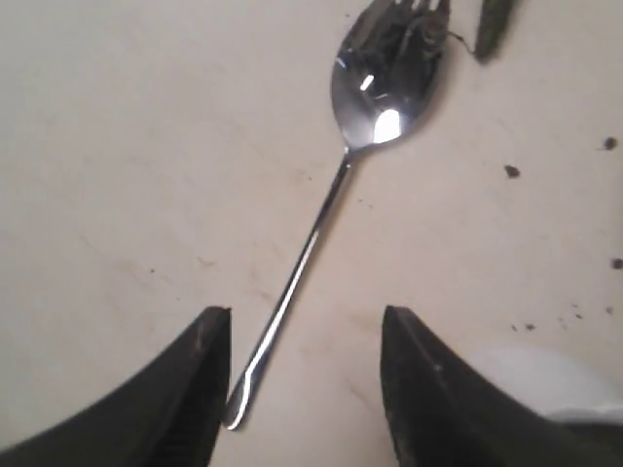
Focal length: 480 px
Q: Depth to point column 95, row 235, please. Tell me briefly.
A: Roughly 21.6 cm from the viewpoint.
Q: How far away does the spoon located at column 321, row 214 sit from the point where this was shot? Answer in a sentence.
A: That's 20.1 cm.
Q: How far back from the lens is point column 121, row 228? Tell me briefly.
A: Depth: 21.4 cm.
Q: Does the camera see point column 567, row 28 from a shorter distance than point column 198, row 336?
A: No.
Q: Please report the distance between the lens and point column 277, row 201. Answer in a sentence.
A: The depth is 20.3 cm.
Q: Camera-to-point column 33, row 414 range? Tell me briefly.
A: About 23.8 cm.
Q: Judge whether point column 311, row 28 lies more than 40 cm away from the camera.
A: No.
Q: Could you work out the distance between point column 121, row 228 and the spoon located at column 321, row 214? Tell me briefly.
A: Looks like 9.0 cm.
